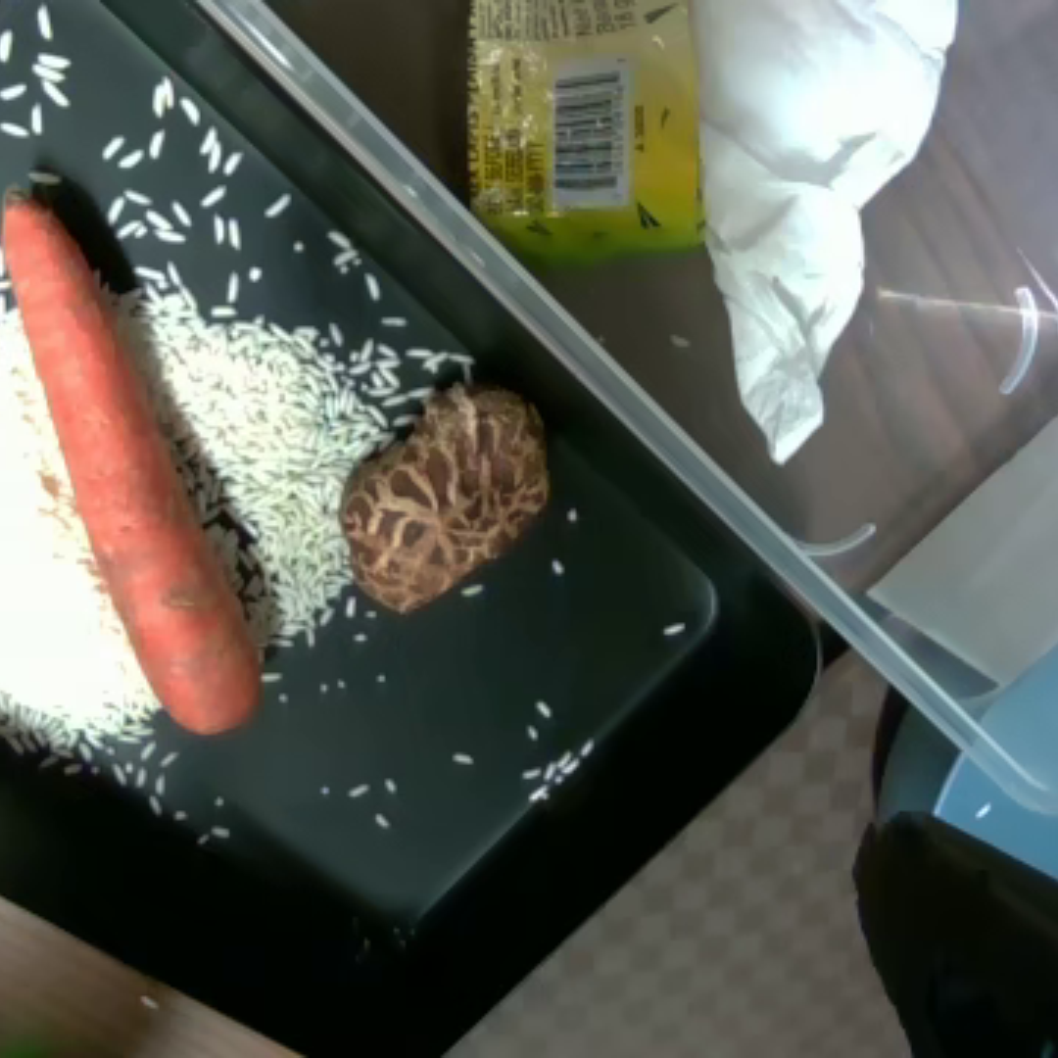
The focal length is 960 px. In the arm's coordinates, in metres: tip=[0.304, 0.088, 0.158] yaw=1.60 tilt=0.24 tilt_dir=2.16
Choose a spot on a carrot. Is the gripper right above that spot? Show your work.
Carrot: at (180, 612)
Where the gripper would land: (279, 455)
Offset right in the image ≈ -0.026 m
Offset up in the image ≈ -0.031 m
Image right, in the arm's axes = (cos(yaw), sin(yaw)) = (cos(1.60), sin(1.60)) = (-0.029, 1.000)
Image up, in the arm's axes = (-sin(yaw), cos(yaw)) = (-1.000, -0.029)
Move = offset right · image right + offset up · image up = -0.026 · (-0.029, 1.000) + (-0.031) · (-1.000, -0.029) = (0.032, -0.025) m
Target = tip + move = (0.304, 0.088) + (0.032, -0.025) = (0.336, 0.063) m
Length of the move = √(0.032² + (-0.025)²) = 0.041 m
Lined up (within 0.02 m)? 0.041 ≥ 0.02, so no
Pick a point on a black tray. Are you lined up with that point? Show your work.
Black tray: at (351, 930)
Where the gripper would land: (279, 455)
Offset right in the image ≈ 0.018 m
Offset up in the image ≈ -0.160 m
Image right, in the arm's axes = (cos(yaw), sin(yaw)) = (cos(1.60), sin(1.60)) = (-0.029, 1.000)
Image up, in the arm's axes = (-sin(yaw), cos(yaw)) = (-1.000, -0.029)
Move = offset right · image right + offset up · image up = 0.018 · (-0.029, 1.000) + (-0.160) · (-1.000, -0.029) = (0.159, 0.023) m
Target = tip + move = (0.304, 0.088) + (0.159, 0.023) = (0.463, 0.111) m
Length of the move = √(0.159² + 0.023²) = 0.161 m
Lined up (within 0.02 m)? 0.161 ≥ 0.02, so no
